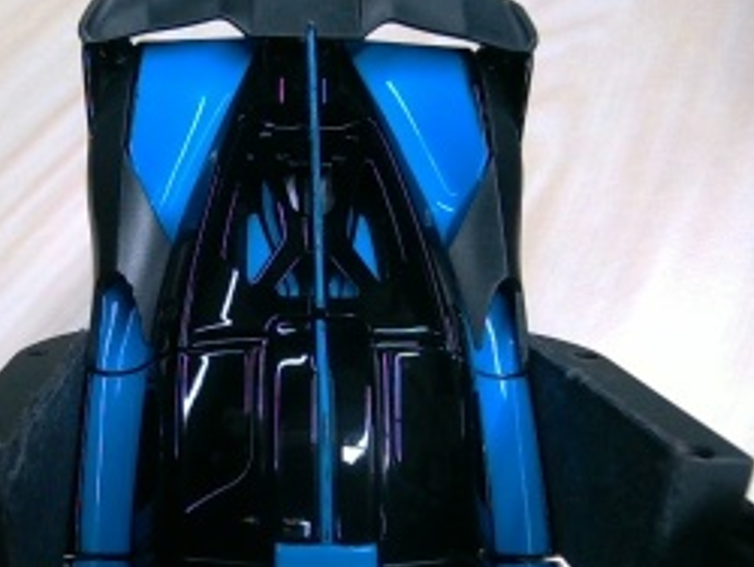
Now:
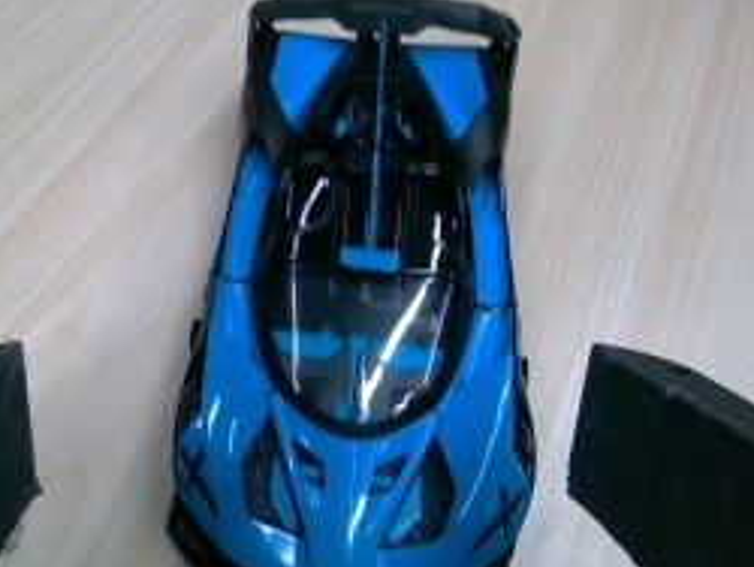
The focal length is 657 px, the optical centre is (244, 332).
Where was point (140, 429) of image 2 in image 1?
hidden
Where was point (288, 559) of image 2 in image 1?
hidden
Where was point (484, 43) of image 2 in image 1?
moved
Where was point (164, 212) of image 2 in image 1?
hidden
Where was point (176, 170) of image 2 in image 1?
hidden
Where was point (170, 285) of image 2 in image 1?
hidden
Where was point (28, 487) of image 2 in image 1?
on the gripper
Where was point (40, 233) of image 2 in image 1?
hidden
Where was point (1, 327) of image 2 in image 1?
hidden
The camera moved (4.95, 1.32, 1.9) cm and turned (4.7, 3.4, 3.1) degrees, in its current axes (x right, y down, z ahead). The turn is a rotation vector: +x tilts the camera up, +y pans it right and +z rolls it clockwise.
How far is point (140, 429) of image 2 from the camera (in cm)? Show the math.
Match in image 1: hidden, so can't triangulate
Estimated depth ≈ 14.8 cm
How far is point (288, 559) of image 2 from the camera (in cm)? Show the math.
Match in image 1: hidden, so can't triangulate
Estimated depth ≈ 12.0 cm
